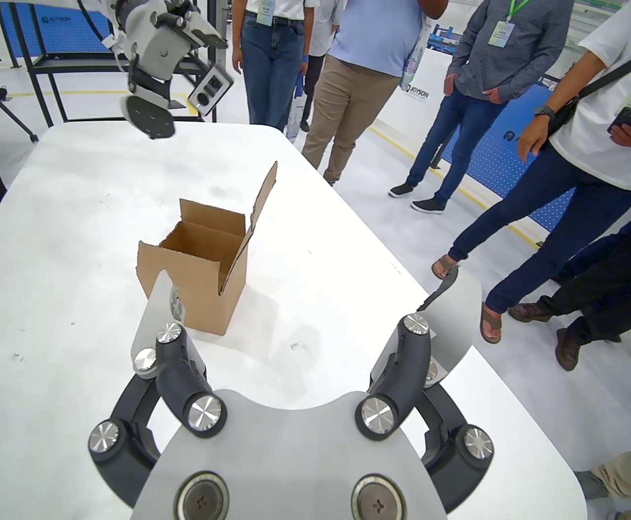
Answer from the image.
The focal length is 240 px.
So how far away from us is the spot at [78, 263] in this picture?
Approximately 28.8 cm.

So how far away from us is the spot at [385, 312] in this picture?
Approximately 32.3 cm.

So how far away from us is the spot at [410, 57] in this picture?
Approximately 101.0 cm.

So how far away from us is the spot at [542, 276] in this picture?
Approximately 100.0 cm.

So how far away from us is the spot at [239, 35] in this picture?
Approximately 130.9 cm.

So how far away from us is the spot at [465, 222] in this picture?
Approximately 199.7 cm.

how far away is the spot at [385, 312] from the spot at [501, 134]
262.6 cm

